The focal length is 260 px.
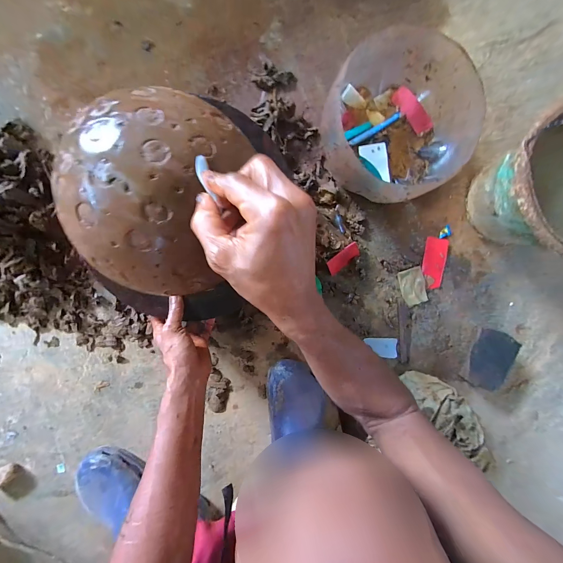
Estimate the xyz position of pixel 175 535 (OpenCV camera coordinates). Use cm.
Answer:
(-11.9, 28.6, 29.1)

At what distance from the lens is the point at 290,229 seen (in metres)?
0.183

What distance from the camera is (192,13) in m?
0.464

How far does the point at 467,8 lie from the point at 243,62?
461 mm

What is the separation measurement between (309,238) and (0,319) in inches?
23.41

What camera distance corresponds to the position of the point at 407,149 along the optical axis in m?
0.507

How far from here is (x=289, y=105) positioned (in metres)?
0.492

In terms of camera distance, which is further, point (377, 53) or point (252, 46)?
point (252, 46)

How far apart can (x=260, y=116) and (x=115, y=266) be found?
0.381 metres

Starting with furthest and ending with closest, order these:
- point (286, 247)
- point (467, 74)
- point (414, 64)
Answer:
1. point (414, 64)
2. point (467, 74)
3. point (286, 247)

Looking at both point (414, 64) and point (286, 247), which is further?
point (414, 64)

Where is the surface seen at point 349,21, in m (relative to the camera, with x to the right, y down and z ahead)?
(0.130, -0.500, 0.499)

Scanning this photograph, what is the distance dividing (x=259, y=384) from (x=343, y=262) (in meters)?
0.295

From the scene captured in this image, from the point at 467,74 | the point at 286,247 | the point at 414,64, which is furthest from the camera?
the point at 414,64

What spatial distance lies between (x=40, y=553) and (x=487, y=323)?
3.295ft

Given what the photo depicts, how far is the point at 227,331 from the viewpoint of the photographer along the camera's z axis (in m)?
0.506

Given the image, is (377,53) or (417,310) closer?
(377,53)

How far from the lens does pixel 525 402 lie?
564 millimetres

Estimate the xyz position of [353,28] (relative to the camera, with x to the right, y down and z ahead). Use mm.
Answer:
(139, -487, 499)

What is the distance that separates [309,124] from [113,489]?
0.746m

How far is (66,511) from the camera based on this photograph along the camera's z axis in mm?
504

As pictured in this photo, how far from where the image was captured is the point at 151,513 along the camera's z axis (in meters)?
0.288

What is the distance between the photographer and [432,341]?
0.549 m
